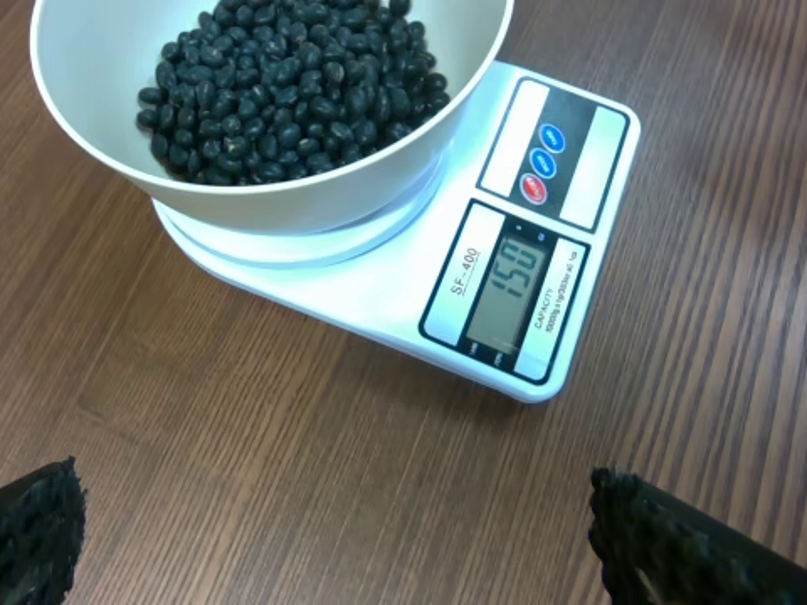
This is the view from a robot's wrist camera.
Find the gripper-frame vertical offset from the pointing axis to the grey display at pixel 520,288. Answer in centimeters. down: 2.3
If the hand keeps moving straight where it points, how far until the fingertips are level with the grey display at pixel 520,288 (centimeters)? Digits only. 13.9
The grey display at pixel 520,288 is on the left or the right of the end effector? right
